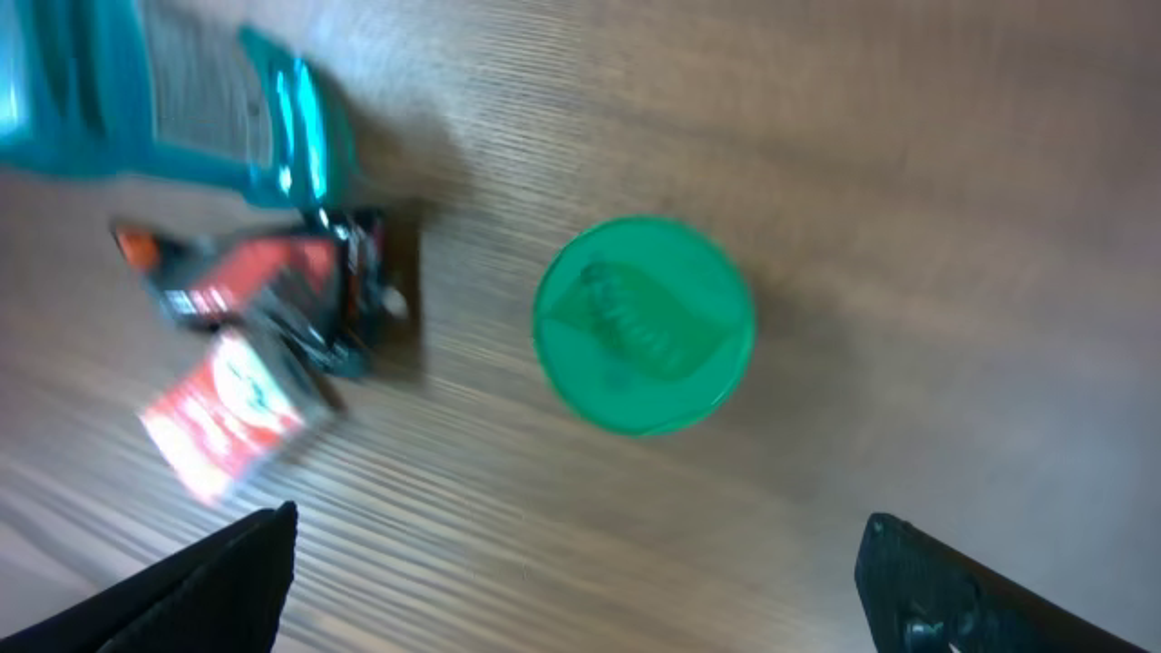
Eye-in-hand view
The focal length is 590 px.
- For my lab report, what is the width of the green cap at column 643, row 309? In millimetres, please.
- 65 mm
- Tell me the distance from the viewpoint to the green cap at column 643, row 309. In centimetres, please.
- 17.3 cm
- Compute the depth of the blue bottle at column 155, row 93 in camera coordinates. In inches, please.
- 7.6 in
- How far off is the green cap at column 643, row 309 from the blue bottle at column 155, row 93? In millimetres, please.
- 176 mm
